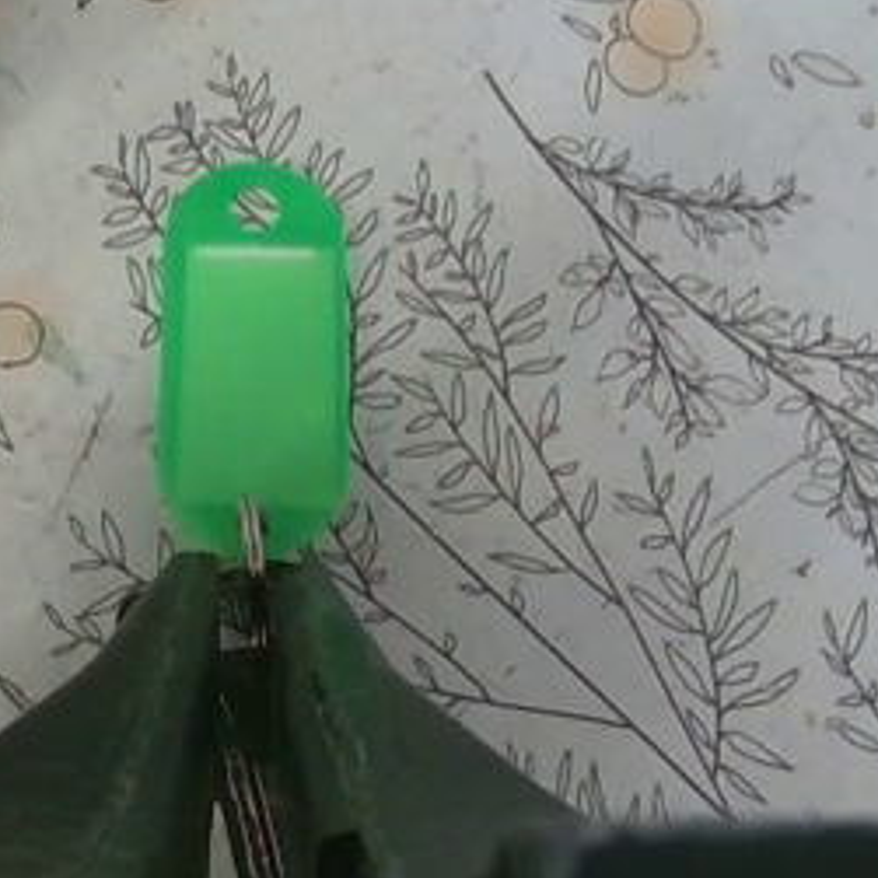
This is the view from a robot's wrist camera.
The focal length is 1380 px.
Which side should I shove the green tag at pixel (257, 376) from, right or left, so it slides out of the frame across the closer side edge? right
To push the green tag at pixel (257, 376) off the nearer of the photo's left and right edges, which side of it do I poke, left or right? right
